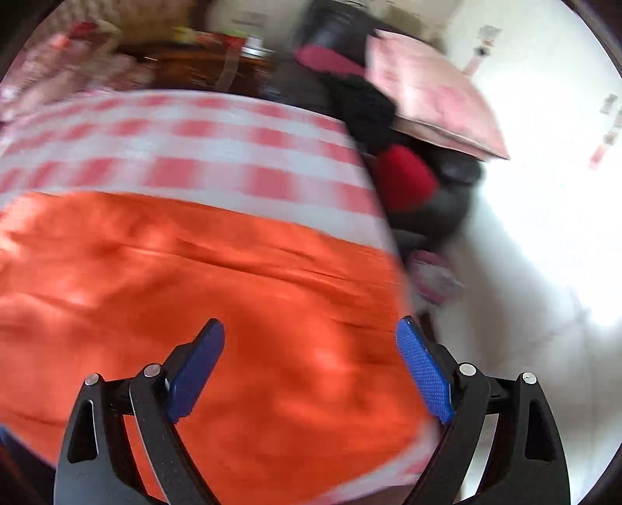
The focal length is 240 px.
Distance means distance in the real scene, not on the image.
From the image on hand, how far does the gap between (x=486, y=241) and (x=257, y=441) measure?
103.0 cm

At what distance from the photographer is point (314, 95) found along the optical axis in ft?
1.841

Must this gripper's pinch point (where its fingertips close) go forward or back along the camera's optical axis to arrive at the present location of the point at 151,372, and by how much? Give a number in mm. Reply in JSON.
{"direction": "back", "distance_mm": 66}

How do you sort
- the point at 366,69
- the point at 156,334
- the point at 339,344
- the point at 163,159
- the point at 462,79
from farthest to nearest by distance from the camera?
1. the point at 366,69
2. the point at 462,79
3. the point at 163,159
4. the point at 339,344
5. the point at 156,334

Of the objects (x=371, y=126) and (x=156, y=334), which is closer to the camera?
(x=156, y=334)

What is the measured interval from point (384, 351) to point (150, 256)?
0.189 m

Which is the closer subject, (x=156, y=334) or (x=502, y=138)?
(x=156, y=334)

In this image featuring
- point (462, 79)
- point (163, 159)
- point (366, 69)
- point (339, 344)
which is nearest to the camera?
point (339, 344)

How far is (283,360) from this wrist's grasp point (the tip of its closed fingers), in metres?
0.042

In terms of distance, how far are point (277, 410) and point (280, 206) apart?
188 mm

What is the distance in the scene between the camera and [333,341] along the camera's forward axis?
159 millimetres

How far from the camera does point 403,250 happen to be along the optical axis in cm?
95.8

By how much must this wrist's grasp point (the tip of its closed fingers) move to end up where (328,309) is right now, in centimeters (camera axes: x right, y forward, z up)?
(1.0, 4.2, 0.0)

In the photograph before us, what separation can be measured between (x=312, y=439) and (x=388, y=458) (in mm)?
68

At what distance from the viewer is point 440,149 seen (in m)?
0.777

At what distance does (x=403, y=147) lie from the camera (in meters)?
0.610

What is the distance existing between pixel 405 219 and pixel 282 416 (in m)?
0.778

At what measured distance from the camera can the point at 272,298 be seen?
16.5cm

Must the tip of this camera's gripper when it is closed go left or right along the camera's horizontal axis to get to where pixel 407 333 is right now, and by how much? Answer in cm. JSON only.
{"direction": "right", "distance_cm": 4.2}

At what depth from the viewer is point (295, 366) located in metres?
0.149

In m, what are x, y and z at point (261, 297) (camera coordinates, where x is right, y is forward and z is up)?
(-0.036, 0.164, -0.027)

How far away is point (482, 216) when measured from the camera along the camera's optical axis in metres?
0.823

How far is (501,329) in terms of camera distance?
691 millimetres

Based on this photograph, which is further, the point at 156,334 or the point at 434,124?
the point at 434,124

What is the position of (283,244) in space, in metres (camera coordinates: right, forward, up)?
(-0.022, 0.185, 0.010)

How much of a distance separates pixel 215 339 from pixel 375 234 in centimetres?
21.6

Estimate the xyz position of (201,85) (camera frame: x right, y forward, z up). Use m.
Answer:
(-0.469, 0.744, 0.734)
